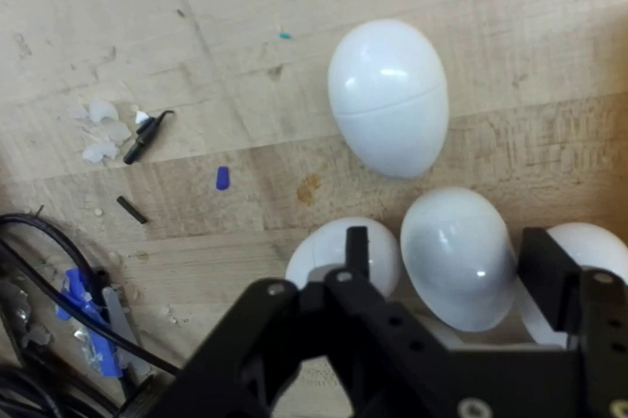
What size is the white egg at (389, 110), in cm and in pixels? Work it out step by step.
Actual span ≈ 5.9 cm
Edge pixels: (379, 20), (397, 177)
Span in pixels = sqrt((397 - 379)^2 + (177 - 20)^2) = 158 px
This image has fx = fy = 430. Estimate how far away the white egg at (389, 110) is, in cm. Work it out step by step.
Depth = focal length * actual span / span in pixels = 430 * 5.9 / 158 = 16.1 cm
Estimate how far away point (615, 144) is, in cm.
17.8
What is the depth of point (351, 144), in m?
0.17
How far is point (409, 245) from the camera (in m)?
0.18
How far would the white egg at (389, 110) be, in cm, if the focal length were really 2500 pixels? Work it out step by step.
Depth = focal length * actual span / span in pixels = 2500 * 5.9 / 158 = 93.4 cm
